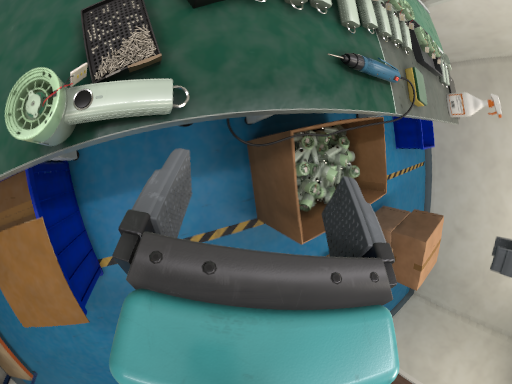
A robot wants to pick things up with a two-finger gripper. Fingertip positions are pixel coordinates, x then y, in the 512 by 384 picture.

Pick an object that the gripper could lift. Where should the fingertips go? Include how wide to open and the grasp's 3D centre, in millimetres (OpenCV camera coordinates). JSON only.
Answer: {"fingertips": [[63, 68], [67, 143]], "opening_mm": 78, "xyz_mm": [-175, -80, 115]}

